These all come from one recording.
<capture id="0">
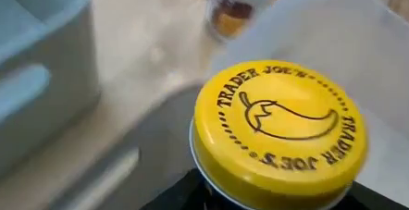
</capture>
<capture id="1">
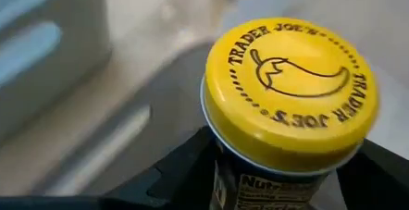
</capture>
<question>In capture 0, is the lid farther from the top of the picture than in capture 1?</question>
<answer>yes</answer>
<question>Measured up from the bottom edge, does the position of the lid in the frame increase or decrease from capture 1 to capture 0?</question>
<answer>decrease</answer>
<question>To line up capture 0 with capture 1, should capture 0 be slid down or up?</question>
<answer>up</answer>
